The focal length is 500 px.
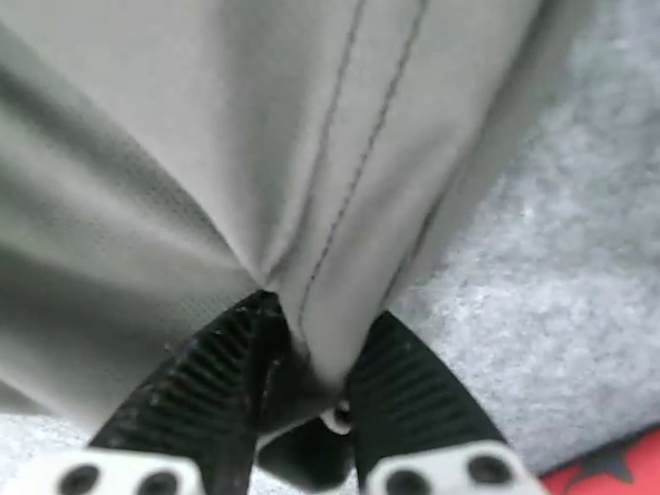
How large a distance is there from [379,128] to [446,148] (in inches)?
0.49

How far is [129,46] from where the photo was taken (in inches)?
3.46

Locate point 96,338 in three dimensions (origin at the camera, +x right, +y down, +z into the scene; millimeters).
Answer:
(-63, 25, 137)

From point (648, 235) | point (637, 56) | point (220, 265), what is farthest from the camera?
point (220, 265)

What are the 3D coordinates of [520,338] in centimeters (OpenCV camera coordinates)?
(4.5, 2.1, 12.1)

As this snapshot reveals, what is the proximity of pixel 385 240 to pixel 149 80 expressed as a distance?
0.176ft

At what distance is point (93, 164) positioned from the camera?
10.7 cm

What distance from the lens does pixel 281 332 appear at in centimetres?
12.0

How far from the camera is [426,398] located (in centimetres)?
9.3

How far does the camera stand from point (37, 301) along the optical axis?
0.13m

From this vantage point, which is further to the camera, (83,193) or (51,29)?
(83,193)

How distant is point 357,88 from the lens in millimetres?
88

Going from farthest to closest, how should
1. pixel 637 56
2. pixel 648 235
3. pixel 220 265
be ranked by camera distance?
pixel 220 265 > pixel 648 235 > pixel 637 56

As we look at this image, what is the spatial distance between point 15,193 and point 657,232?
0.444 ft

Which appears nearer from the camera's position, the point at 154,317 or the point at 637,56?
the point at 637,56

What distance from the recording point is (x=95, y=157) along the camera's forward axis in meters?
0.11

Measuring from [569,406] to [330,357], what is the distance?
7.2cm

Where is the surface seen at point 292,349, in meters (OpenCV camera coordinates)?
(-0.009, 0.024, 0.119)

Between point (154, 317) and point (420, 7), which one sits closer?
point (420, 7)

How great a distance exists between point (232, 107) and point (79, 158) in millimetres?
38

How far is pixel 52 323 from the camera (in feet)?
0.44

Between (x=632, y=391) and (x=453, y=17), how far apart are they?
0.10 metres

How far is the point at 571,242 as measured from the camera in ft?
0.33
